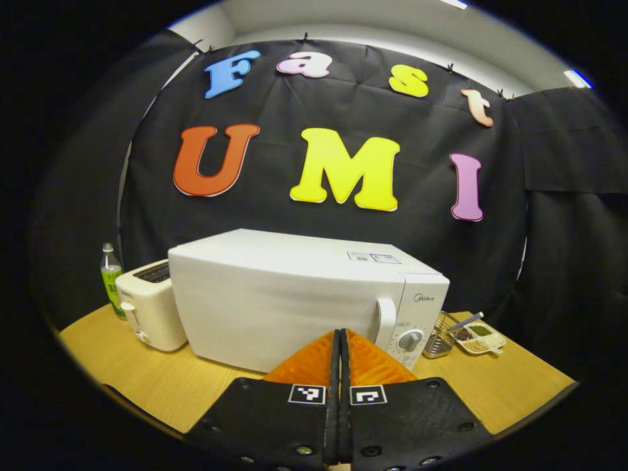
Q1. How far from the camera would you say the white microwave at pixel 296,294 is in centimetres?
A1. 26.2

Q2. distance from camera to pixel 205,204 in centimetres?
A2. 64.7

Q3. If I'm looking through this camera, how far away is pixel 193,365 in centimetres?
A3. 28.3

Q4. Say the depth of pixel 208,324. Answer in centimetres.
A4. 28.2

